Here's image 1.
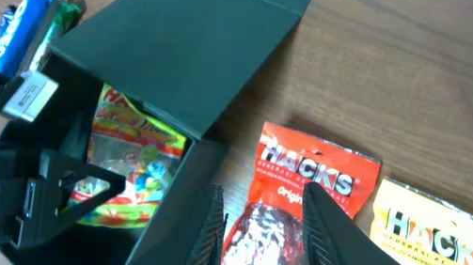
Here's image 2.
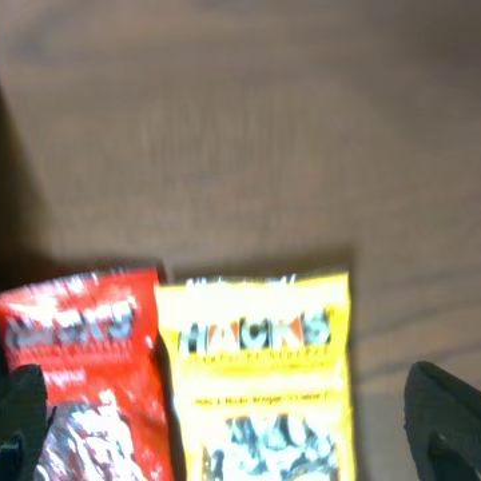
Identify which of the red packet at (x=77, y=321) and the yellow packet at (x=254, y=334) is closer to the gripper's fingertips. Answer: The yellow packet
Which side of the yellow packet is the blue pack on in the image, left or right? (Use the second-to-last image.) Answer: Left
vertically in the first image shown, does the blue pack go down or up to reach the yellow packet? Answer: Down
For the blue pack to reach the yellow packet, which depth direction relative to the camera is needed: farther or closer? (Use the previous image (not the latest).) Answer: Closer
